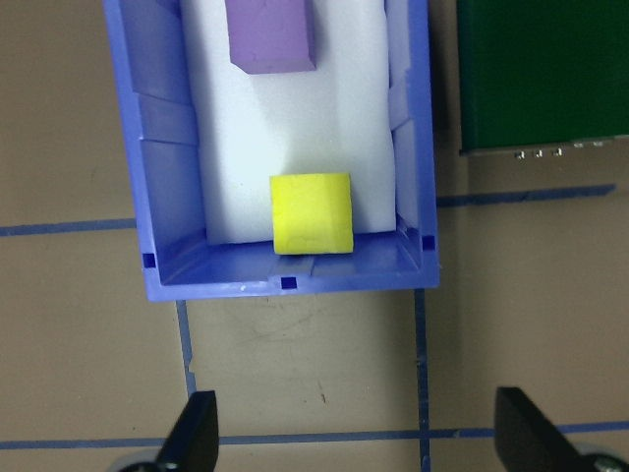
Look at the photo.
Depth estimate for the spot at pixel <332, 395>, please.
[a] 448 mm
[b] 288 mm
a
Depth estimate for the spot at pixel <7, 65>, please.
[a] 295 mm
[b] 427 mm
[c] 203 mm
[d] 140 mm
b
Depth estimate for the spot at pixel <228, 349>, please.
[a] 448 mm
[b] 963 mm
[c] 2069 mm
a
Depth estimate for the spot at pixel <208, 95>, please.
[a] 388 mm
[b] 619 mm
a
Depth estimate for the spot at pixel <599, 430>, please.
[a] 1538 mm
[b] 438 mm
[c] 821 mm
b
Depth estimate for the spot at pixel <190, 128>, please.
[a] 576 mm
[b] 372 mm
b
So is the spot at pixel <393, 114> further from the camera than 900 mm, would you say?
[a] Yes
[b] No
b
